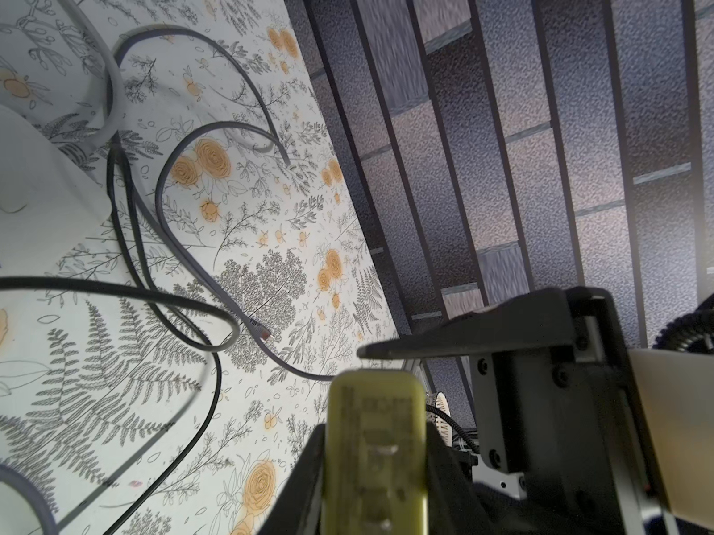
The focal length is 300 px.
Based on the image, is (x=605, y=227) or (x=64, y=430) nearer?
(x=64, y=430)

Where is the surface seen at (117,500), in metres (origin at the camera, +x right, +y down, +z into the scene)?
(-0.151, 0.138, 0.198)

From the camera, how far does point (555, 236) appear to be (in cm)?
53.2

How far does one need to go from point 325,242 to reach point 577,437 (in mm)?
395

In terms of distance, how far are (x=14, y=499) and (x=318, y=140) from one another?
48.1cm

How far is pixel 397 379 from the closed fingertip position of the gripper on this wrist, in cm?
2.7

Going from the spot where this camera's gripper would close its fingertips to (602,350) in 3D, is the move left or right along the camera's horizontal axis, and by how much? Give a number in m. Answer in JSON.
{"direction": "right", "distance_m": 0.092}

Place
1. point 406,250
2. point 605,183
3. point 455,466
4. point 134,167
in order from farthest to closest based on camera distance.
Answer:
point 406,250 > point 605,183 > point 134,167 > point 455,466

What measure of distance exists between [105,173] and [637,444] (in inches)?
13.07

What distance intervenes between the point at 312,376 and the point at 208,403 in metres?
0.139

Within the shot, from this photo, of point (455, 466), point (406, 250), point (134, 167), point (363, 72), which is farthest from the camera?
point (406, 250)

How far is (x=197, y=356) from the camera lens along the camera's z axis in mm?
262

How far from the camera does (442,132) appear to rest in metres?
0.544

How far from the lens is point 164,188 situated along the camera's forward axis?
26.5 cm

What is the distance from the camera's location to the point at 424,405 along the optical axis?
80 mm

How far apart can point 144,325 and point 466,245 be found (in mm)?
535

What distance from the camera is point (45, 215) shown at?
0.566 ft

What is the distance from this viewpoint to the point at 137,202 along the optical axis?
24.1 cm

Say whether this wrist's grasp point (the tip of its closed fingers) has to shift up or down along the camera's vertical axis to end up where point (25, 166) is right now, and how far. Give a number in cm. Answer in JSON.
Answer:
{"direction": "up", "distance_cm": 10.1}

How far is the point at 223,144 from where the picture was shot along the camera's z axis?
0.331m

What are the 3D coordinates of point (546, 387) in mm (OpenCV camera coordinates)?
(79, 47, 122)

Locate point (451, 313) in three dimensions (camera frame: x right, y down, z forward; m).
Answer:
(0.211, 0.095, 0.661)

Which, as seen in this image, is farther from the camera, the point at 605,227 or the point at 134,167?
the point at 605,227

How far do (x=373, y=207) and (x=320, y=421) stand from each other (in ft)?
1.339

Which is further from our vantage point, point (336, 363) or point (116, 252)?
point (336, 363)

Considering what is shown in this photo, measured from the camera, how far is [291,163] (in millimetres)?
433

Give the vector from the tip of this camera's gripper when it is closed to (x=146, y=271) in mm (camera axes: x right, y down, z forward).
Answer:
(-150, -47, 120)
